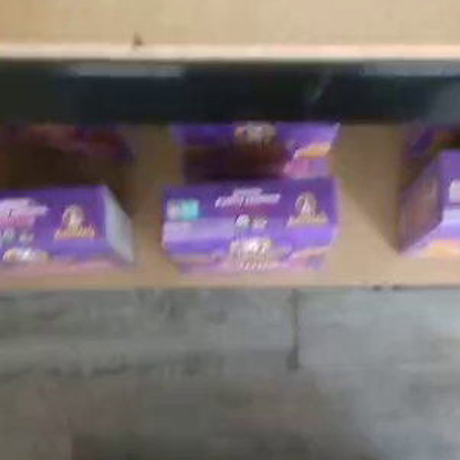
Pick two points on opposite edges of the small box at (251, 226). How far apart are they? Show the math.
True size ~ 13.8 cm
Opposite edges: (162, 231), (337, 222)
Size in the image = sqrt((337 - 162)**2 + (231 - 222)**2) = 175 px
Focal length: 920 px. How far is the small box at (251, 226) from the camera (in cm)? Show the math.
Depth = focal length * true size / size in the image = 920 * 13.8 / 175 = 72.5 cm
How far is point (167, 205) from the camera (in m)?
0.720
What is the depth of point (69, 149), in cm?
88.8
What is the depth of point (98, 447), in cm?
98.4
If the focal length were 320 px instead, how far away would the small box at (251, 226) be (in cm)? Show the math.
Depth = focal length * true size / size in the image = 320 * 13.8 / 175 = 25.2 cm
